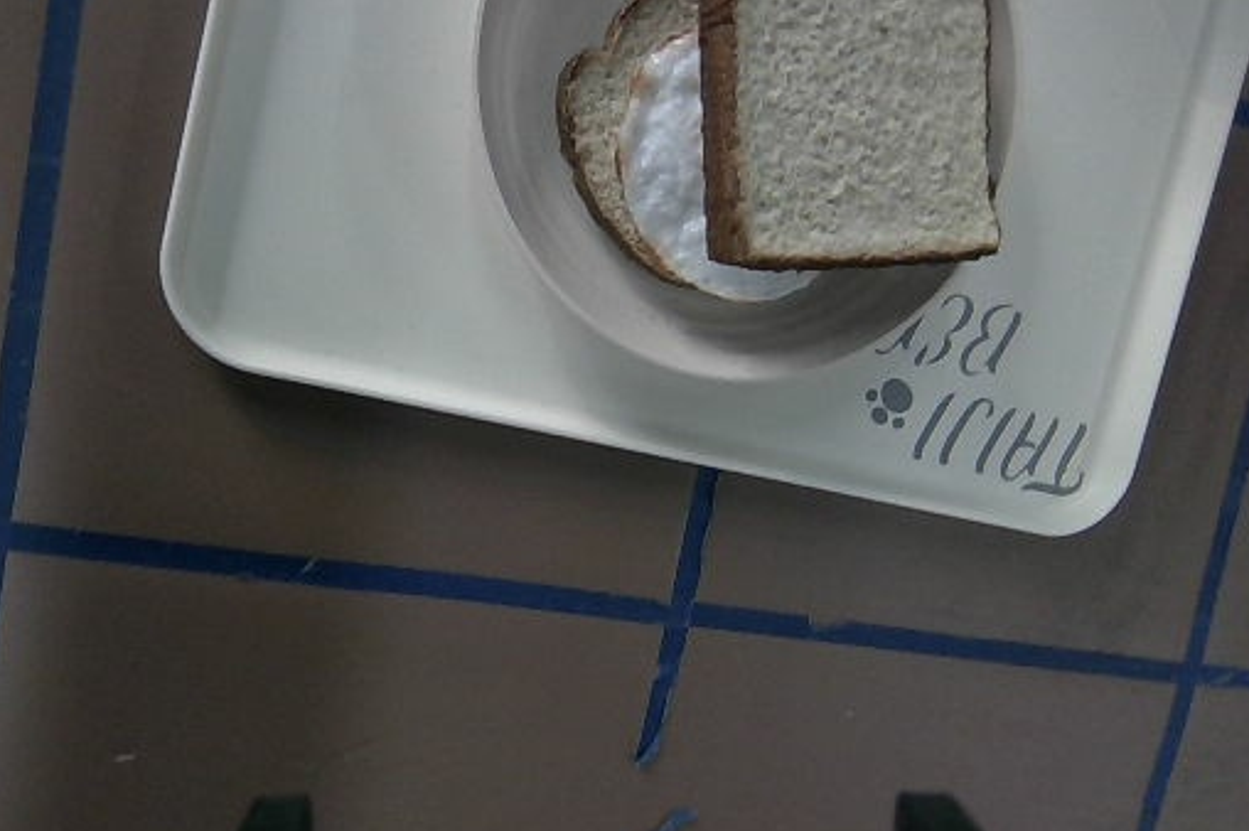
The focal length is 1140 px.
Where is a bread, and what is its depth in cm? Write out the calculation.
Position in the image: (842, 15)
Opposite edges: (701, 61), (986, 47)
Size in pixels = √((986 − 701)² + (61 − 47)²) = 285 px
Actual size ≈ 9.1 cm
Distance from the camera = focal length × actual size / size in pixels = 1140 × 9.1 / 285 = 36.4 cm
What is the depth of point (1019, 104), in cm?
42.8
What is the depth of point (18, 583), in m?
0.367
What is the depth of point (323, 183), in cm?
36.7
